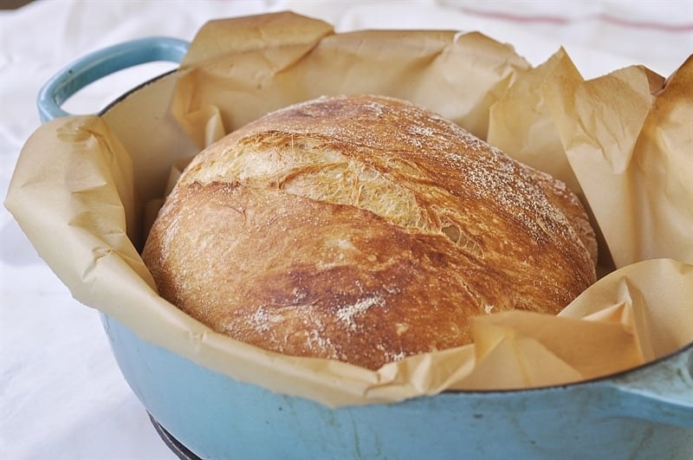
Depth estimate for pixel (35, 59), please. 98.6 cm
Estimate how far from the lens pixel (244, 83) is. 78.1 cm
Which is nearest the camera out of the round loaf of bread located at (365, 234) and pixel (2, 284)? The round loaf of bread located at (365, 234)
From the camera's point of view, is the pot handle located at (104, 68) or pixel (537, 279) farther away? The pot handle located at (104, 68)
